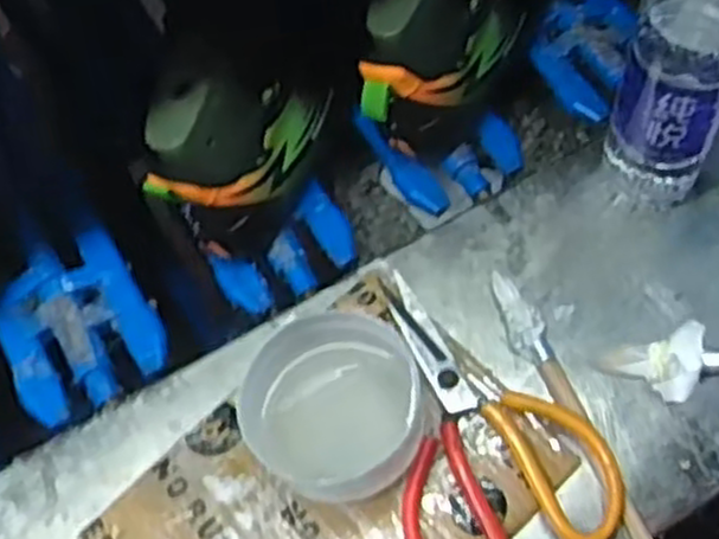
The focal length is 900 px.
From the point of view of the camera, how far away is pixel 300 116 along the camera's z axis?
0.623m

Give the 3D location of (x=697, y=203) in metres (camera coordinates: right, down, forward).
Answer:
(0.233, -0.046, 0.601)

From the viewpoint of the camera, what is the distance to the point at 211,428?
21.44 inches

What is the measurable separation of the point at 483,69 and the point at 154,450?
0.336 meters

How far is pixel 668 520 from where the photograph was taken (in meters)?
0.522

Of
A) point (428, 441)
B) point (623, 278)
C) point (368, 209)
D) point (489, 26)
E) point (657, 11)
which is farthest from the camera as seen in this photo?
point (368, 209)

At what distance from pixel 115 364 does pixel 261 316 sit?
0.099 meters

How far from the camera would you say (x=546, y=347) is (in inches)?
21.43

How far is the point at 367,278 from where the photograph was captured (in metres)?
0.578

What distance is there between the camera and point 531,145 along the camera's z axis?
78.9cm

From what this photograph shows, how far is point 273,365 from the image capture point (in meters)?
0.490

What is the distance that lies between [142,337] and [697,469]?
0.371 m

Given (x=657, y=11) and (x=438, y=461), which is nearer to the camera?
(x=657, y=11)

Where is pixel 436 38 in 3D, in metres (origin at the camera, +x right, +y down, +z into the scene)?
(0.051, -0.149, 0.584)

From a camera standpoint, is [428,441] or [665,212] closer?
[428,441]

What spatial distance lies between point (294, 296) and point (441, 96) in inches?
6.60

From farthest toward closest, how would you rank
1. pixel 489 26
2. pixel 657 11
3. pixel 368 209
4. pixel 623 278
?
pixel 368 209
pixel 489 26
pixel 623 278
pixel 657 11

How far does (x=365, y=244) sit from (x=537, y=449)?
285 millimetres

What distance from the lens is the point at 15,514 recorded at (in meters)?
0.539

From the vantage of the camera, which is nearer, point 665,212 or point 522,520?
point 522,520

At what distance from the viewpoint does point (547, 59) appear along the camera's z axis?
706mm

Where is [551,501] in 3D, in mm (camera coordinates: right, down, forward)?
(109, 133, 499)

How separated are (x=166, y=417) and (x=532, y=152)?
405mm
